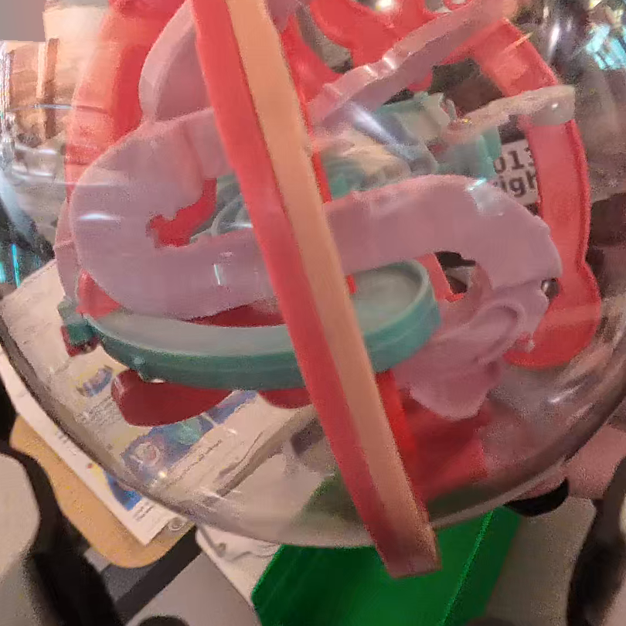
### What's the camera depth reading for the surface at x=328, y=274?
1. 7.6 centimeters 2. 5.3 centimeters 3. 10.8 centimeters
1

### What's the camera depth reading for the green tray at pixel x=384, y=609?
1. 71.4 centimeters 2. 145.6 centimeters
1

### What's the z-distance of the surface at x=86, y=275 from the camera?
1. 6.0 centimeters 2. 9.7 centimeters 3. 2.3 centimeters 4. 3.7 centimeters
2

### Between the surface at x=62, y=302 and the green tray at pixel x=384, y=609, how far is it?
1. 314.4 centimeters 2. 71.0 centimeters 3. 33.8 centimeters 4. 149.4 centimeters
2

